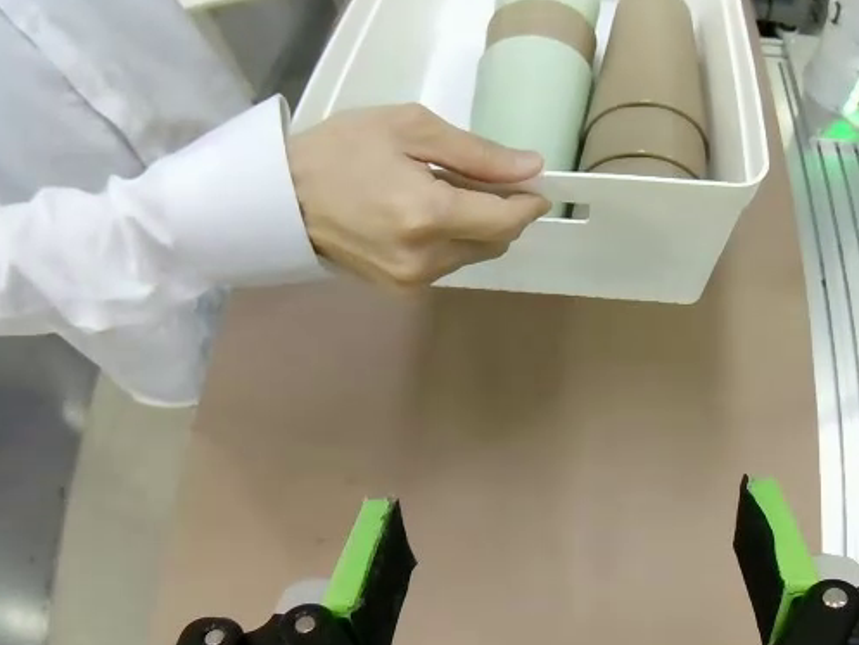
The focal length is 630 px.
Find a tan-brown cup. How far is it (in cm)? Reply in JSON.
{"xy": [635, 130], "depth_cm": 35.7}
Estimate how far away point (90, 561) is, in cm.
145.6
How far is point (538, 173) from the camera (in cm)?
29.5
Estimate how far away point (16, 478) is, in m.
1.613
